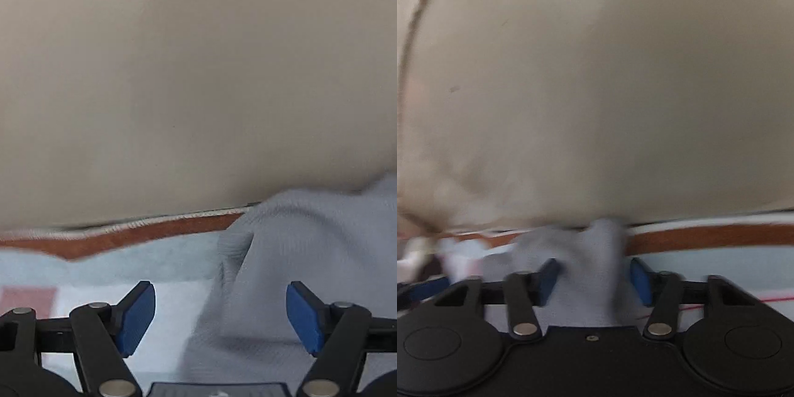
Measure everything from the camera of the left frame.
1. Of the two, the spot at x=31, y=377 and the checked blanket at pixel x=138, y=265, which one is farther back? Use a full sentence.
Between the spot at x=31, y=377 and the checked blanket at pixel x=138, y=265, the one lying at greater depth is the checked blanket at pixel x=138, y=265.
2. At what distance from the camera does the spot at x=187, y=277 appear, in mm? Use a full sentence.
The spot at x=187, y=277 has a depth from the camera of 237 mm.
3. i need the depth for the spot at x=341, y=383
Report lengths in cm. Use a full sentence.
From the viewpoint of this photo, the spot at x=341, y=383 is 6 cm away.
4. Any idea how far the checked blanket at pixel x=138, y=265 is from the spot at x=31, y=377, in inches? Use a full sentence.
The checked blanket at pixel x=138, y=265 and the spot at x=31, y=377 sit about 7 in from each other.
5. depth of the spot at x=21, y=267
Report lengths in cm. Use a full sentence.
The distance between the lens and the spot at x=21, y=267 is 27 cm.
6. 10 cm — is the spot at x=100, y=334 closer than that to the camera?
yes
